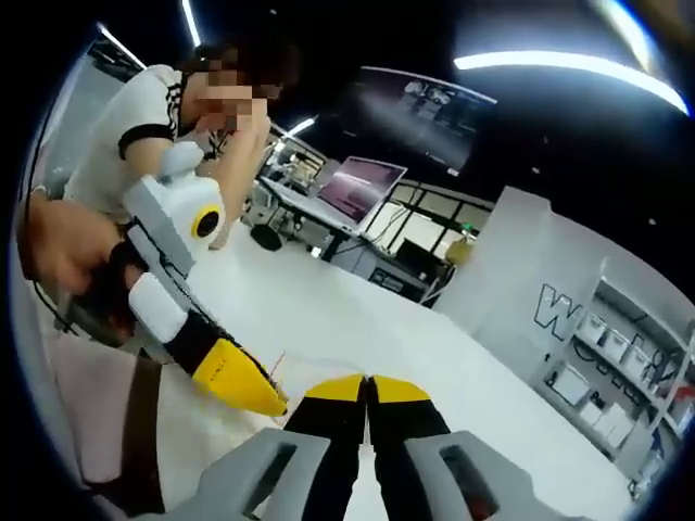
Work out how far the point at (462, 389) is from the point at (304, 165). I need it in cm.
562.0
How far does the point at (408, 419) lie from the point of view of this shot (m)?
0.066
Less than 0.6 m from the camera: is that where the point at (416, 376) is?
yes
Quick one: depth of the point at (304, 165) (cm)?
501.4
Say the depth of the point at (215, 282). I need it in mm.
254
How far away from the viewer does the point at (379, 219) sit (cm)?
519.5
